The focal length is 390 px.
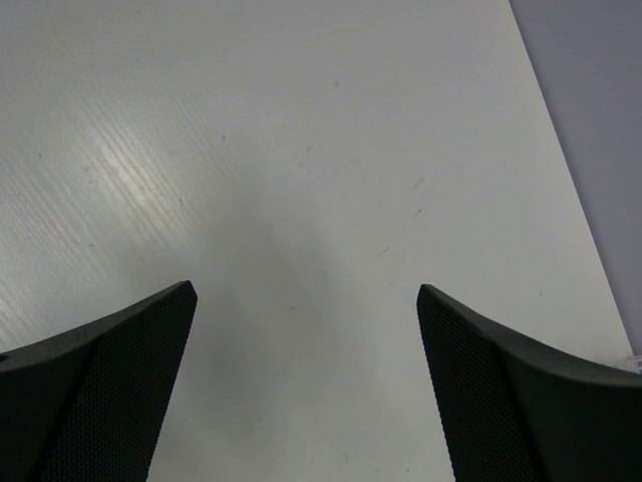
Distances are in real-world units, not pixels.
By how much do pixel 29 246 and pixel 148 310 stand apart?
0.167 metres

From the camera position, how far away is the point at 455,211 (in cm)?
40.5

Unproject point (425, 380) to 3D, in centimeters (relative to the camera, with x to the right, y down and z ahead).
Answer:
(10.4, 13.3, 38.2)

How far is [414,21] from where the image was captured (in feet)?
1.245

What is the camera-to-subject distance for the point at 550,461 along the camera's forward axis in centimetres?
6.6

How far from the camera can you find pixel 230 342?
286 mm

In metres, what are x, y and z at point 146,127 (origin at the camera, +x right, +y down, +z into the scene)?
(-0.115, -0.077, 0.259)

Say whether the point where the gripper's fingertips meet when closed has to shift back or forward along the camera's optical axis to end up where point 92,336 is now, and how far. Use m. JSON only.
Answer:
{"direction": "back", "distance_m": 0.059}

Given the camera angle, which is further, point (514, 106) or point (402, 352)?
point (514, 106)

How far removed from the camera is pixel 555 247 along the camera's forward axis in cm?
49.8

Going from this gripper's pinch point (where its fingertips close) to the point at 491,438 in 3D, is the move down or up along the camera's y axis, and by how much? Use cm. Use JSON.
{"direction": "down", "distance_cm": 2.5}

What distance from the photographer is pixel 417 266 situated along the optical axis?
0.379 m

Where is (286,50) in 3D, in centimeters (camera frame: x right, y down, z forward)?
(-2.6, -15.4, 31.1)

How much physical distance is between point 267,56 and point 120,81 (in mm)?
110

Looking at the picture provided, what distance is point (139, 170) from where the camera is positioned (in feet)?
0.842

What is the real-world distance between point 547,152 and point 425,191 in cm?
22.2

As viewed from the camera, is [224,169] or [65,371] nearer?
[65,371]

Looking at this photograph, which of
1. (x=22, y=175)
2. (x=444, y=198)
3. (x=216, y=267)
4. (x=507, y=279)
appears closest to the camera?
(x=22, y=175)

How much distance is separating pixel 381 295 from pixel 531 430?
0.288 meters

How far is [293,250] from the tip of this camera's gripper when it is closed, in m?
0.164

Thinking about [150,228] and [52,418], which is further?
[150,228]

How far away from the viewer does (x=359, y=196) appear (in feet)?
1.132

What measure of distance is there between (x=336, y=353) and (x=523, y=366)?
0.879 ft

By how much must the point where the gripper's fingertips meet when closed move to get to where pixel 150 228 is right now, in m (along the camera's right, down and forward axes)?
(-0.106, -0.028, 0.110)

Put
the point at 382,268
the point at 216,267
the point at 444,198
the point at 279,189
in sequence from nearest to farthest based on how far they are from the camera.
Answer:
the point at 216,267 → the point at 279,189 → the point at 382,268 → the point at 444,198

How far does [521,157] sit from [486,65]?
114mm

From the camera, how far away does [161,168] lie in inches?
10.37
